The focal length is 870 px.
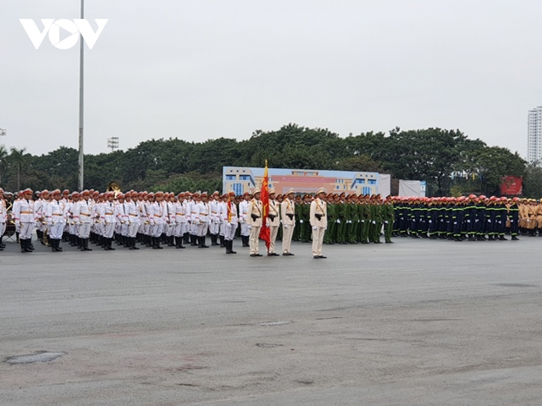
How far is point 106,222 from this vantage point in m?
27.8

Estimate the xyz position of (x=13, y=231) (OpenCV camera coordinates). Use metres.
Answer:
(-9.13, 1.02, 30.77)

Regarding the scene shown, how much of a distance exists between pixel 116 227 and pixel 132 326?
19.4 m

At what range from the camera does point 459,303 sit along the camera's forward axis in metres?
13.2

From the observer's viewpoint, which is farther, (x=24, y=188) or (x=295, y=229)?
(x=24, y=188)

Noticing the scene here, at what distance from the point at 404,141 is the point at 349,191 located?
106 feet

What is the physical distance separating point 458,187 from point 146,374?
216ft

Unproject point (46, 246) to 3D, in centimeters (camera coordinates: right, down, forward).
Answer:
(-766, 147, 2962)

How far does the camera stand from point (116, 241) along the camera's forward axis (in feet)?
102

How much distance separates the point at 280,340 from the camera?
9.53 meters

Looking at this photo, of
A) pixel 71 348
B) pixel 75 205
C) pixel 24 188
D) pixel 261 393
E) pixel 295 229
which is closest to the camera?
pixel 261 393

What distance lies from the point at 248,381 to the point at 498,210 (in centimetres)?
3284

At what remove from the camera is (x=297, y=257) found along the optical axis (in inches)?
952

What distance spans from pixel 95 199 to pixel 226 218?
442 cm

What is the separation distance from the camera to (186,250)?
2770 cm

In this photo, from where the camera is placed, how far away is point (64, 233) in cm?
3256

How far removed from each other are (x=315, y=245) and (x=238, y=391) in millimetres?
16348

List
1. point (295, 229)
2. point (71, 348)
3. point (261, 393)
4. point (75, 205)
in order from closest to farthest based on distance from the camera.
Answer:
point (261, 393)
point (71, 348)
point (75, 205)
point (295, 229)

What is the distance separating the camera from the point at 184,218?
2991 cm

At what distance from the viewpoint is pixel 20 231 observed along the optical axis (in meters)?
26.3

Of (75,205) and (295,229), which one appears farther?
(295,229)

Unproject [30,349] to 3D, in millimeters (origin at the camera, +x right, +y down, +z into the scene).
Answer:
(-2438, 1487, 8789)

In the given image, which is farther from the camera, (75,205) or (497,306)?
(75,205)
